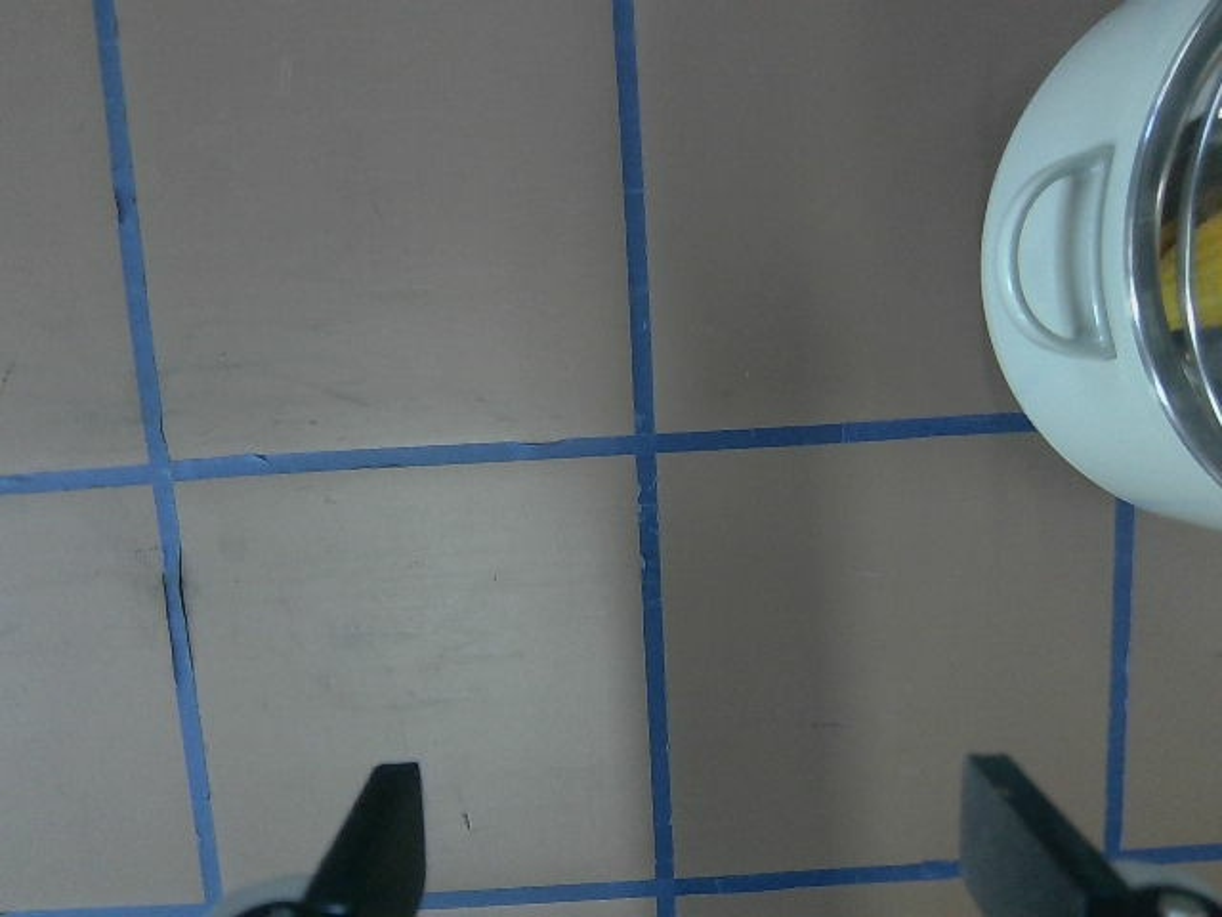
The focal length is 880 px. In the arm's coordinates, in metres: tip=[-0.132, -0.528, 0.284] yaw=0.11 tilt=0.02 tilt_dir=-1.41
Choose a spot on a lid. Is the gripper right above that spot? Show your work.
Lid: pixel (1177, 176)
Going straight down, the gripper lands at: (640, 505)
Error right in the image ≈ 0.175 m
Error up in the image ≈ 0.133 m
Image right, in the arm's axes = (cos(yaw), sin(yaw)) = (cos(0.11), sin(0.11)) = (0.994, 0.110)
Image up, in the arm's axes = (-sin(yaw), cos(yaw)) = (-0.110, 0.994)
Move = error right * image right + error up * image up = 0.175 * (0.994, 0.110) + 0.133 * (-0.110, 0.994) = (0.159, 0.151) m
Goal = tip + move = (-0.132, -0.528) + (0.159, 0.151) = (0.027, -0.377) m
Length of the move = sqrt(0.159^2 + 0.151^2) = 0.219 m
Lined up (within 0.02 m)? 0.219 >= 0.02, so no
